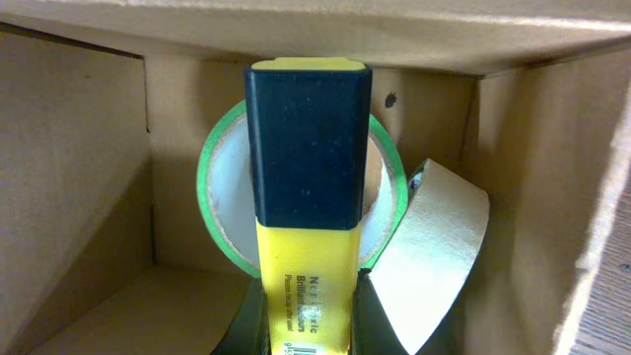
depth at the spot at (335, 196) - 3 in
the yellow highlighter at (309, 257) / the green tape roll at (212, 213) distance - 3 in
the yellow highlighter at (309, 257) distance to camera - 3 in
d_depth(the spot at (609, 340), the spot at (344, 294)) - 4 in
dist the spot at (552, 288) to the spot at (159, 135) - 8 in
